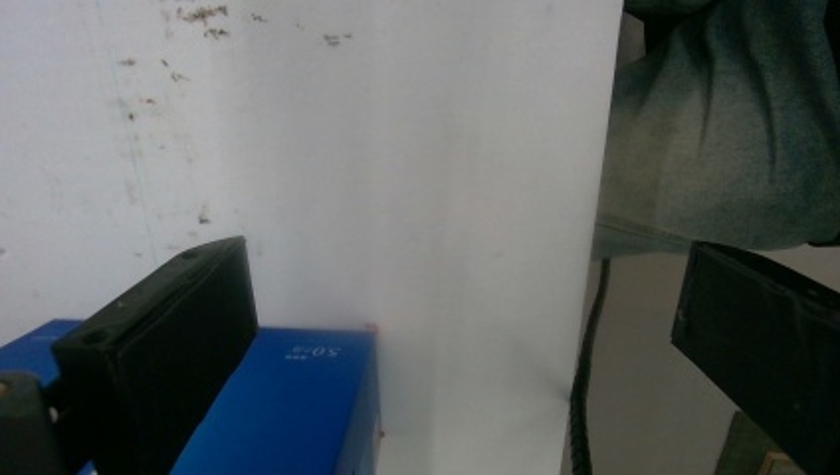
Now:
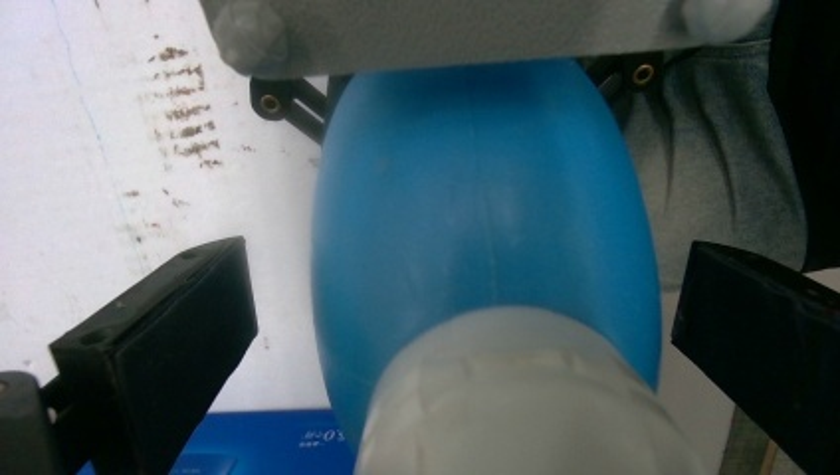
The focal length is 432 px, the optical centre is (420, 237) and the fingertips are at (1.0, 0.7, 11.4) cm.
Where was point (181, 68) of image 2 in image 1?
out of view
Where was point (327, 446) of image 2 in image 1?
[316, 361]
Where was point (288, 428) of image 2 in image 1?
[276, 341]
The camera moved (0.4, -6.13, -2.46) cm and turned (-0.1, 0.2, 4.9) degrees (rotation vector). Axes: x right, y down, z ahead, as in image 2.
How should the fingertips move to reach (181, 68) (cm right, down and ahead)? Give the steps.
In image 1: out of view, so can't triangulate
Depth by eye ≈ 25.3 cm
Right of the camera ≈ -14.2 cm
Down from the camera ≈ -10.1 cm
Offset = (right, down, depth) - fingertips = (-14.2, -10.1, 25.3) - (1.0, 0.7, 11.4) = (-15.2, -10.8, 13.9) cm
Would closing now pinch that exact spot? no
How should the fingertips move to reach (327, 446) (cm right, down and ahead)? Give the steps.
In image 1: (316, 361)
Lens distortion: small
With the camera's turn undone = (316, 361) rotated by (0.1, -0.2, -4.9) degrees = (325, 369)
Parallax in y = 369 - 446 = -77 px
Pixels from centre = 369 - 237 = 132 px
Depth = (focal length × move down - pixels from centre × move ahead) / parallax = (432 × (-6.13) - 132 × (-2.46)) / (-77) = (-2648.16 - (-324.72)) / (-77) = -2323.44 / (-77) = 30.2 cm
Right of the camera = (x - centre x) × depth / focal length = (327 - 420) × 30.2 / 432 = -6.5 cm
Down from the camera = (y - centre y) × depth / focal length = (446 - 237) × 30.2 / 432 = 14.6 cm
Offset = (right, down, depth) - fingertips = (-6.5, 14.6, 30.2) - (1.0, 0.7, 11.4) = (-7.5, 13.9, 18.8) cm
Would closing now pinch that exact spot? no
